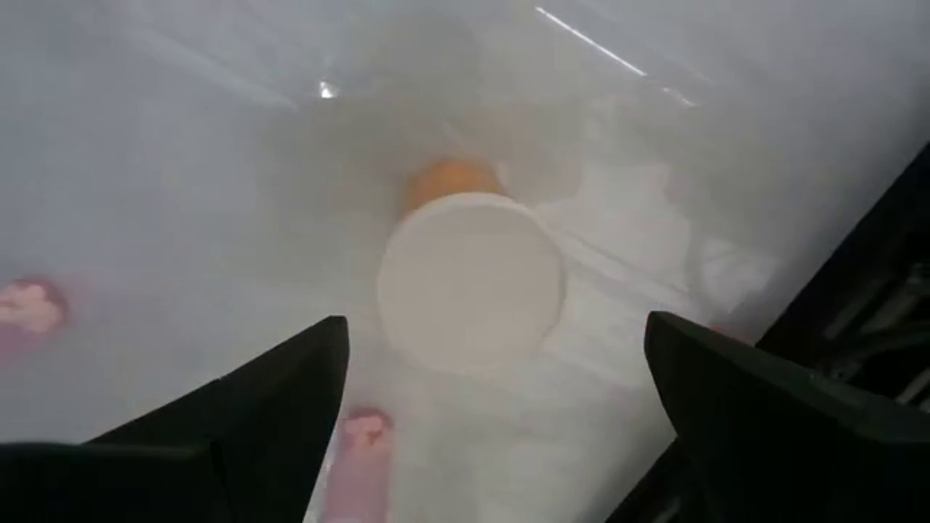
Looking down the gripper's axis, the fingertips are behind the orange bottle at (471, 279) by 0.6 cm.
